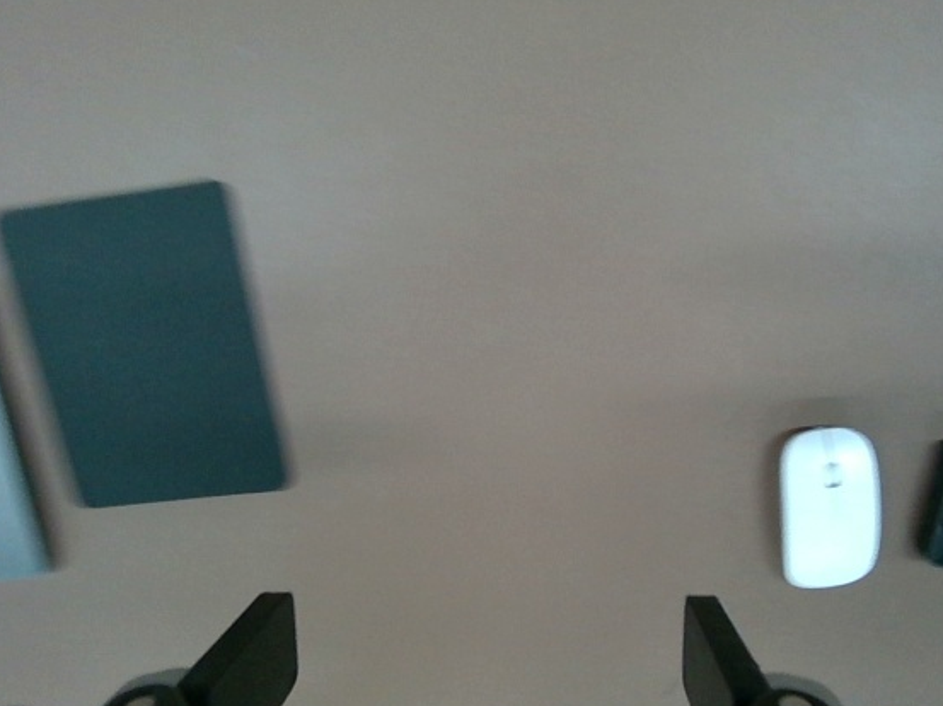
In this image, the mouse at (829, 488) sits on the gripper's right.
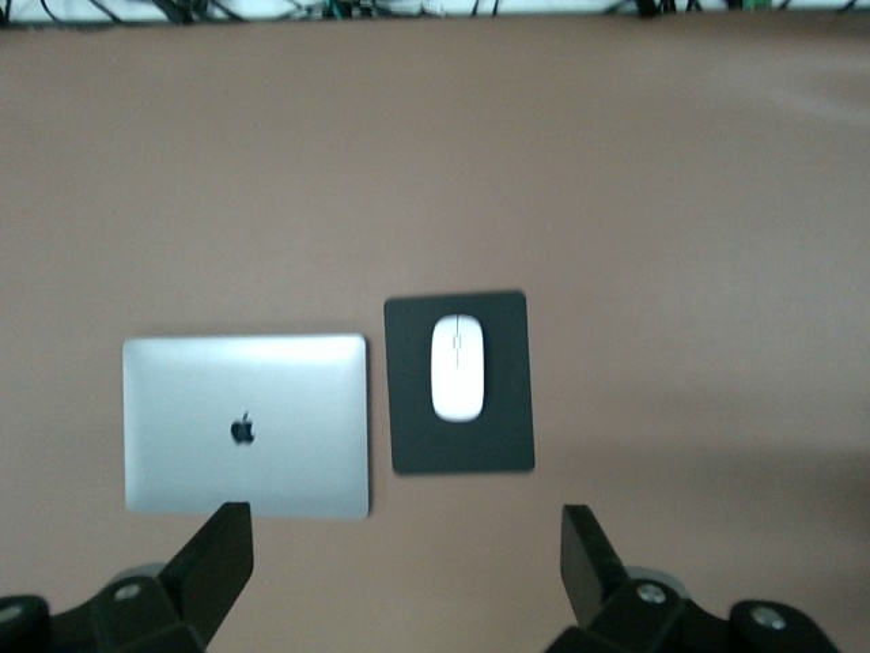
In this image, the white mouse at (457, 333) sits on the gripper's right.
